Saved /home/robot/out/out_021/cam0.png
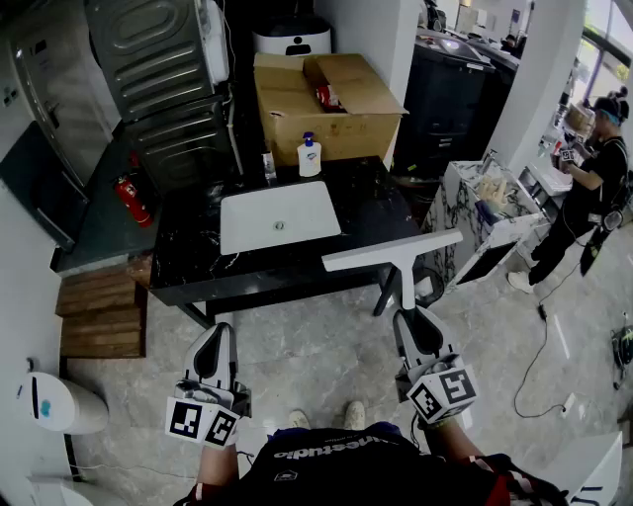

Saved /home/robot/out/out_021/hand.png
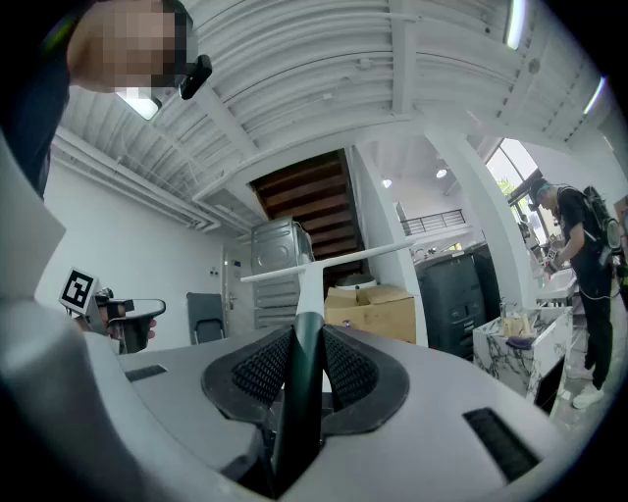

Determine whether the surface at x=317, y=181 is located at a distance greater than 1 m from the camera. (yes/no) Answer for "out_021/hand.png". Yes
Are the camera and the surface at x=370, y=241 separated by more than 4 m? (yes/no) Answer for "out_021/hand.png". No
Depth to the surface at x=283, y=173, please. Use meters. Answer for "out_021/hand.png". 1.82 m
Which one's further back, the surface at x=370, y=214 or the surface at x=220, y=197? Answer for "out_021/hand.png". The surface at x=220, y=197
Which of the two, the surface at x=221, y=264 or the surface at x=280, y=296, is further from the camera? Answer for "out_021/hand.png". The surface at x=221, y=264
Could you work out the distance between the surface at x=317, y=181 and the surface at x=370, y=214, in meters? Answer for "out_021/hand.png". 0.84 m
